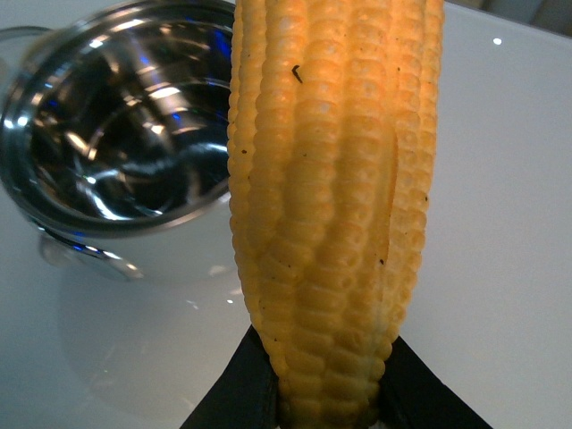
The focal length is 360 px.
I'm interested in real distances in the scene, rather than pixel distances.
The straight-line distance between the spot at pixel column 89, row 20 and the spot at pixel column 24, row 124 is 11 centimeters.
The spot at pixel column 89, row 20 lies at roughly 31 centimeters from the camera.
The spot at pixel column 397, row 25 has a depth from the camera of 7 centimeters.
Behind the spot at pixel column 281, row 205, at a greater camera distance, sits the spot at pixel column 121, row 242, by 16 centimeters.
The distance separating the spot at pixel column 121, row 242 and the spot at pixel column 281, row 205 is roughly 20 centimeters.
